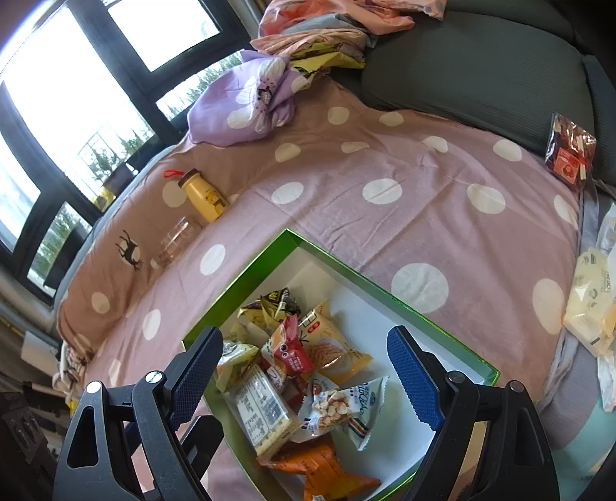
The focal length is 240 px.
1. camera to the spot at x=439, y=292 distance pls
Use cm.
24 cm
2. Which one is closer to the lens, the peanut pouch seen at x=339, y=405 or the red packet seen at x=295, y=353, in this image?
The peanut pouch
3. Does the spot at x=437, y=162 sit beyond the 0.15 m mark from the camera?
Yes
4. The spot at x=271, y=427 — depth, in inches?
7 in
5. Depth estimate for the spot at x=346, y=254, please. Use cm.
32 cm
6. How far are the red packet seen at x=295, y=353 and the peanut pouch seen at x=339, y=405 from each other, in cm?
6 cm
